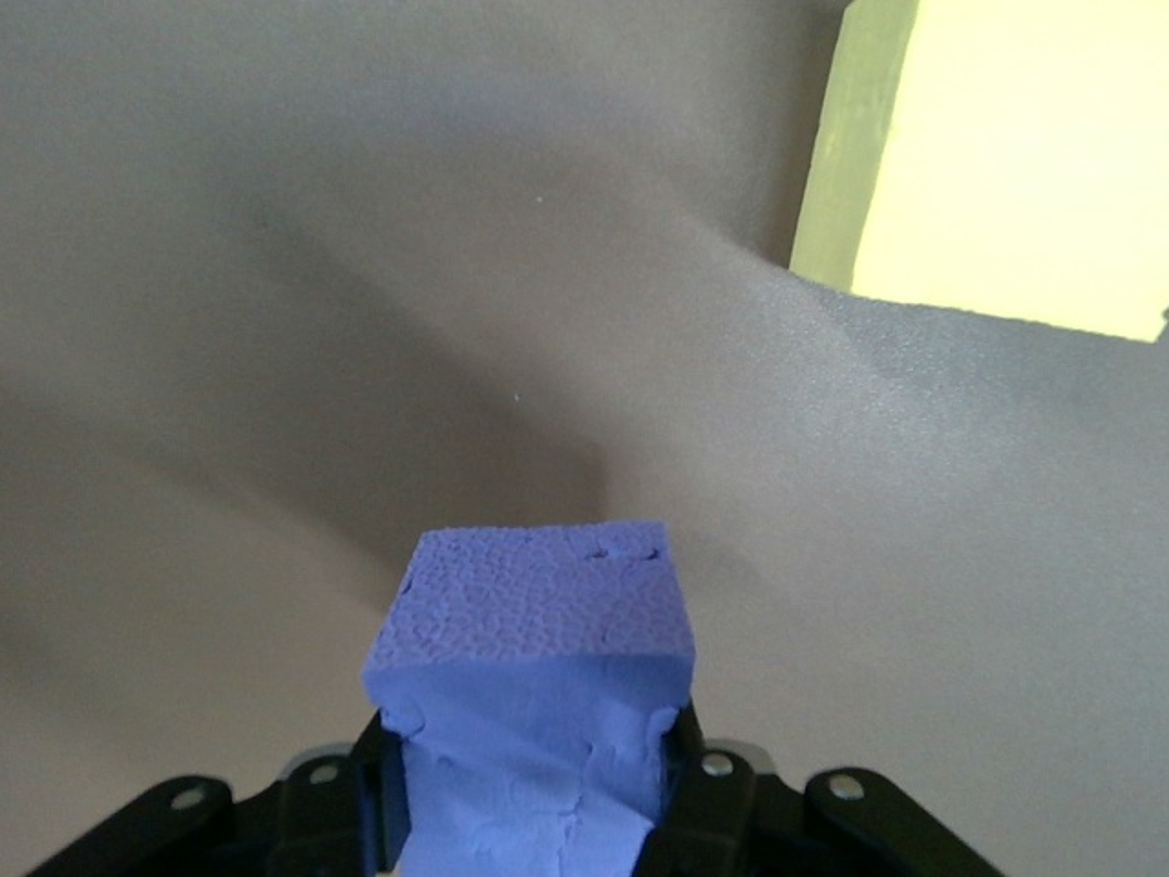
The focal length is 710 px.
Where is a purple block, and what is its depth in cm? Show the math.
Location: (530, 667)
Edges: (371, 699), (687, 699)
Size in the image = 687 - 371 = 316 px
Physical size: about 5.7 cm
Depth = focal length * physical size / size in the image = 710 * 5.7 / 316 = 12.8 cm
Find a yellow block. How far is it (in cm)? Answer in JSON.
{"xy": [989, 178], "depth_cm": 12.7}
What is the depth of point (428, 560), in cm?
15.9
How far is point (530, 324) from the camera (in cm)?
19.8
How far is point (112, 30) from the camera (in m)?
0.183
